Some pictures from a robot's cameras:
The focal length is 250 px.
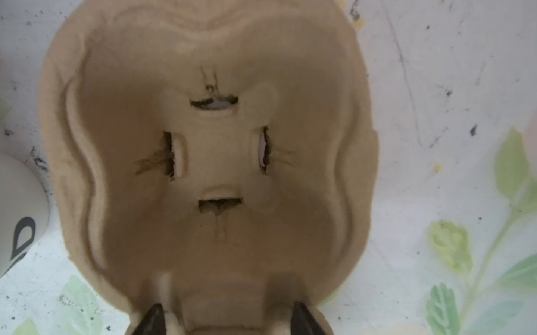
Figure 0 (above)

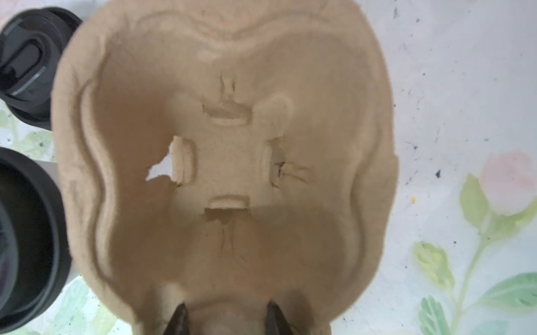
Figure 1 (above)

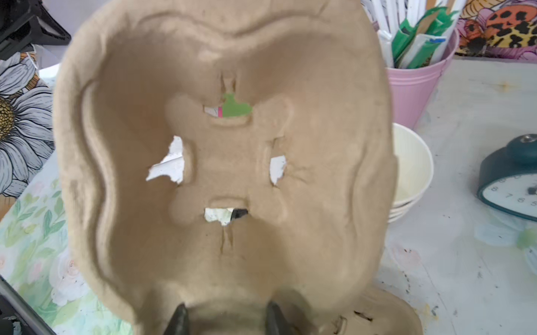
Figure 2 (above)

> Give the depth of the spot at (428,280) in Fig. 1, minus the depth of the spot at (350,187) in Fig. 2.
132 mm
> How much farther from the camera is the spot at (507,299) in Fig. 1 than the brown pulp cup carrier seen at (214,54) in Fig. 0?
148 mm
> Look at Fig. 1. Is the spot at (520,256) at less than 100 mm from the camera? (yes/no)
No
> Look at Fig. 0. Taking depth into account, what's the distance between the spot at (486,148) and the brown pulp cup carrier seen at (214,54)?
Around 168 mm
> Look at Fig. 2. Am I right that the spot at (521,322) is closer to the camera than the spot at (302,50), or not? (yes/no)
No
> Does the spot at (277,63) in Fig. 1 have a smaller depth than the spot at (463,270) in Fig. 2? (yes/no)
Yes
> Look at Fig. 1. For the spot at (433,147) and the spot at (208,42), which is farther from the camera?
The spot at (433,147)
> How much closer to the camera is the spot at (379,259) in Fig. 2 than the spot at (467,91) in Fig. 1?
133 mm
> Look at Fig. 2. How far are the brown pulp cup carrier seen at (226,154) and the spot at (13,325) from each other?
Around 572 mm
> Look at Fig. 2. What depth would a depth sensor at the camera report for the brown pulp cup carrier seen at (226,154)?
Around 114 mm
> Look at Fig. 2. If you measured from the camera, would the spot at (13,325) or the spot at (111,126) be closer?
The spot at (111,126)
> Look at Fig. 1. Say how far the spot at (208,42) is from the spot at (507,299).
Around 286 mm
